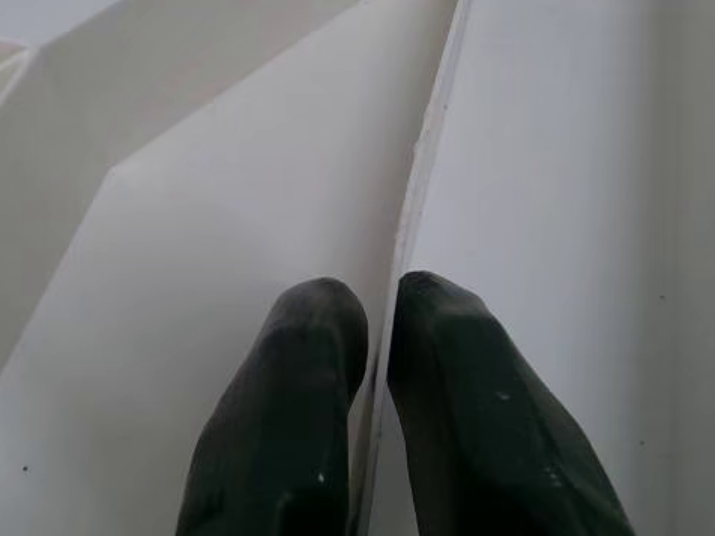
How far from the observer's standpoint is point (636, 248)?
13.9 centimetres

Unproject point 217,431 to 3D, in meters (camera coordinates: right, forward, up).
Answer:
(-0.016, 0.067, -0.018)

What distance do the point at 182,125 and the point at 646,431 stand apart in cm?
13.2

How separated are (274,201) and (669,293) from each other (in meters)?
0.090

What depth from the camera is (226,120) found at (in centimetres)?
16.5

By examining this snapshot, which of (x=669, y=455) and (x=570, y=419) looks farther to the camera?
(x=669, y=455)

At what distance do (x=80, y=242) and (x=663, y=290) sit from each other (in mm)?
132

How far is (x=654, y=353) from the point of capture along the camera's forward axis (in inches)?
4.90

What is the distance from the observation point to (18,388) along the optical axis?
12.1 centimetres

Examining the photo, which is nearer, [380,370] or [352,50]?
[380,370]

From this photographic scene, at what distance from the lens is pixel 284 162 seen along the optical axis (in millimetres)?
155

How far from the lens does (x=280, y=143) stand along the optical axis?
6.26 inches

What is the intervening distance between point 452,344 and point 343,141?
0.094 meters

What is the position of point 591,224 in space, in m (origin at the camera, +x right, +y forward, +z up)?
(0.053, 0.144, 0.010)

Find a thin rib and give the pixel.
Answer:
(422, 167)

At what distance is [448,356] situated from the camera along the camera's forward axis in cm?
7.2

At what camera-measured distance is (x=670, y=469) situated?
11.0cm

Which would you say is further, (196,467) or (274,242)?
(274,242)
